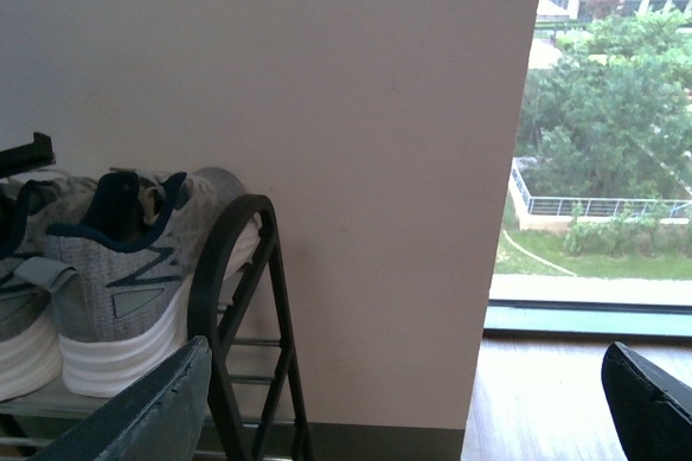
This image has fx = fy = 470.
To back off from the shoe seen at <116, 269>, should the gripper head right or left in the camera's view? Right.
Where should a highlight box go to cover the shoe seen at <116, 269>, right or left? Left.
